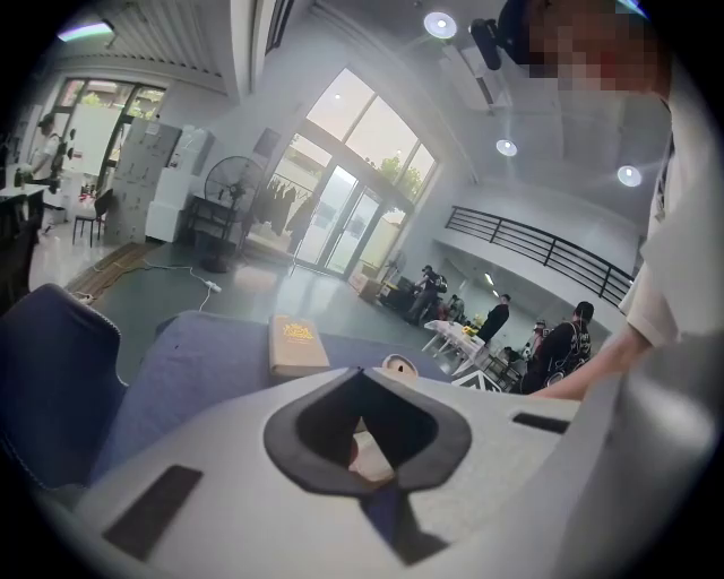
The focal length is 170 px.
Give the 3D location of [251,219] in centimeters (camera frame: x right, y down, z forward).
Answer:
(-176.5, -106.4, 238.7)

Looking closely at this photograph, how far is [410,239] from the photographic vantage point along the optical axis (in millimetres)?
4736

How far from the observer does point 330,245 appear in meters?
4.00

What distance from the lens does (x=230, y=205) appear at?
2.13 meters

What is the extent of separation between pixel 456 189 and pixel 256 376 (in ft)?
21.04

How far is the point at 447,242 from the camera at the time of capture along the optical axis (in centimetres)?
484.5

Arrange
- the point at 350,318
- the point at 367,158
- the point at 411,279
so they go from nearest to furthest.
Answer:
the point at 350,318 < the point at 367,158 < the point at 411,279

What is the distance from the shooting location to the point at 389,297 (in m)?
4.53

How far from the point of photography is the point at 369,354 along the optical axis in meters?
0.67

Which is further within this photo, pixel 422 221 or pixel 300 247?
pixel 422 221

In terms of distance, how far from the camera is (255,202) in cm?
238.1

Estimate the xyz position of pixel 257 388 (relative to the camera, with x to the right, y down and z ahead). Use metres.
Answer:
(-0.224, 0.224, 0.303)

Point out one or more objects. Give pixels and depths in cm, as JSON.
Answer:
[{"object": "book", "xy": [295, 346], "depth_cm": 45.8}]

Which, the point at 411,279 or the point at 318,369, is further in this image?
the point at 411,279

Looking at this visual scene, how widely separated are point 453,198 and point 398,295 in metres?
3.66

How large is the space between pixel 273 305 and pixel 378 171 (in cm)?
372.9

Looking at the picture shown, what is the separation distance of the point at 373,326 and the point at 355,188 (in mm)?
3053

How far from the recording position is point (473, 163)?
401.5 centimetres
